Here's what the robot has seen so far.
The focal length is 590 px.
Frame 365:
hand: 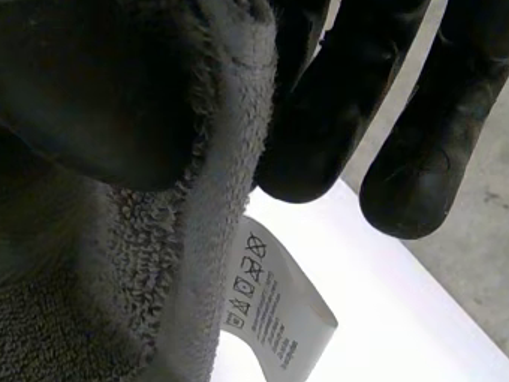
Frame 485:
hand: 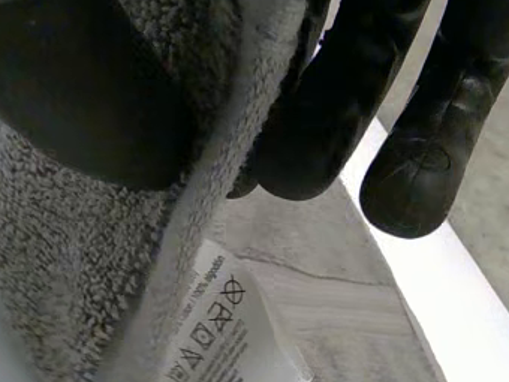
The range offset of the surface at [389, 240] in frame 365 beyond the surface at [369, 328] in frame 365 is 24.4 cm.
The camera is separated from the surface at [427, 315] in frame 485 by 46.0 cm.
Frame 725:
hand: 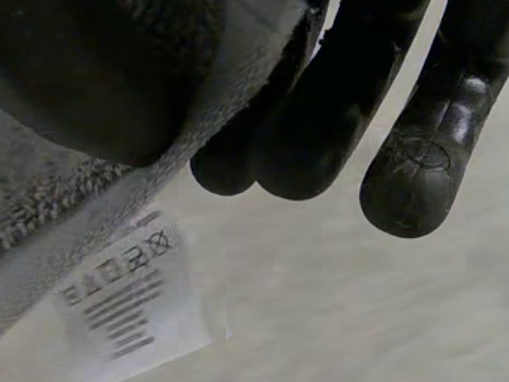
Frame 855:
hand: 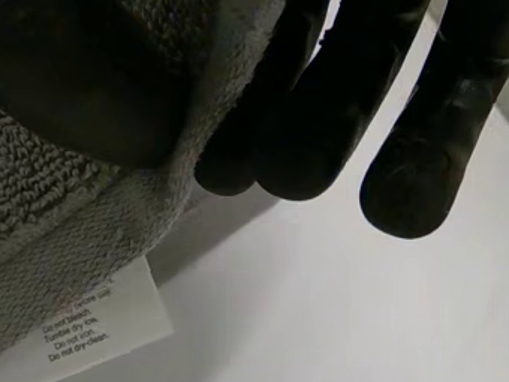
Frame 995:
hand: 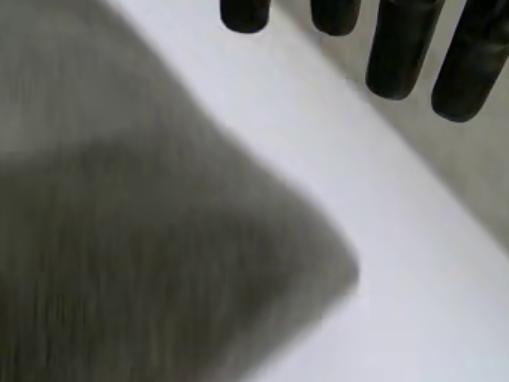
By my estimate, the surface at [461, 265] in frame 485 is 63.3 cm from the camera.
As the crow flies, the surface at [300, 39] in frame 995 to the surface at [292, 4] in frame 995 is 5.6 cm.
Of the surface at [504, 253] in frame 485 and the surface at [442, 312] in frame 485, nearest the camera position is the surface at [442, 312] in frame 485.
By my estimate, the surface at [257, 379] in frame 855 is 22.5 cm from the camera.
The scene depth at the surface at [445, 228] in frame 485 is 67.0 cm.
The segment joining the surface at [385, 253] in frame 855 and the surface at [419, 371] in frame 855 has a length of 6.7 cm.
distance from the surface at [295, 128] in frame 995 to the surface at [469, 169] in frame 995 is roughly 29.1 cm
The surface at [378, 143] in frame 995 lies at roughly 61.3 cm from the camera.
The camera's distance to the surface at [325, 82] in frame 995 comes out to 63.1 cm.
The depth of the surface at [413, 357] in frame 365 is 45.3 cm.
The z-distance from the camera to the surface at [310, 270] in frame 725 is 57.8 cm.
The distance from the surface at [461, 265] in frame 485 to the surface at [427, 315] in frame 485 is 19.3 cm.
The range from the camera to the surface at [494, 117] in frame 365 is 64.6 cm.
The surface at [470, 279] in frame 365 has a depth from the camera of 67.8 cm.
